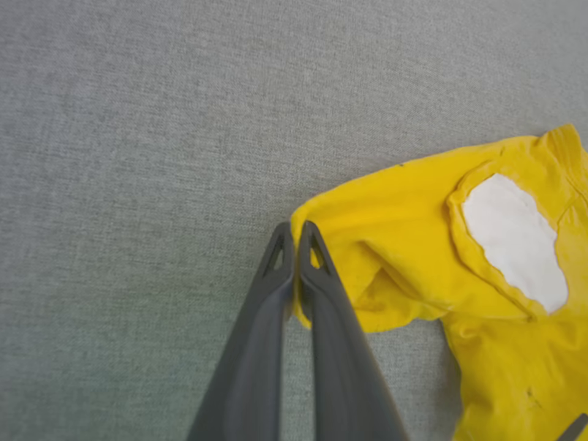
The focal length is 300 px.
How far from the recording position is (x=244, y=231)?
122 millimetres

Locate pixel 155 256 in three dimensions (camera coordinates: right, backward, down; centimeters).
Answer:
(-5.2, -11.1, 1.3)

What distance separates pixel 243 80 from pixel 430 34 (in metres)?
0.121

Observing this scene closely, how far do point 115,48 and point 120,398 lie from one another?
137 mm

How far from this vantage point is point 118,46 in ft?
0.389

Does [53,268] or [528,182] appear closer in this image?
[53,268]

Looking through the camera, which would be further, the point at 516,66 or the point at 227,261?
the point at 516,66

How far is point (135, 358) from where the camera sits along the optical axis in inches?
4.20

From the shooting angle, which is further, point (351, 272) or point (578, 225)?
point (578, 225)

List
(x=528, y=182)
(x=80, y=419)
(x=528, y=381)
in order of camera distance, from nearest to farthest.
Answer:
(x=80, y=419), (x=528, y=381), (x=528, y=182)

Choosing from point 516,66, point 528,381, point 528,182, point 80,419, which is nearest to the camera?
point 80,419

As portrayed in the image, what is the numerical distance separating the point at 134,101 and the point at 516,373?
0.203 metres

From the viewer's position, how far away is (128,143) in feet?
0.374

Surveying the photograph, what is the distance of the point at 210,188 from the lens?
12.0 centimetres

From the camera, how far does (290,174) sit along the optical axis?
130 mm

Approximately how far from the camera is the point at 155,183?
11.5cm

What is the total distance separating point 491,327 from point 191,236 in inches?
5.63

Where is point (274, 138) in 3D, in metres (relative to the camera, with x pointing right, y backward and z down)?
(-0.009, -0.131, -0.036)

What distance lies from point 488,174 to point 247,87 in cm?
13.0

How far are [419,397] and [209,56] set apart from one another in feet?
0.594

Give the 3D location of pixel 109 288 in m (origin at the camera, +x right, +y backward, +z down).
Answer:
(-0.067, -0.106, 0.024)

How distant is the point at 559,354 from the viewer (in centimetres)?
15.3

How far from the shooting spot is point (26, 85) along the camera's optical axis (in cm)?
10.7
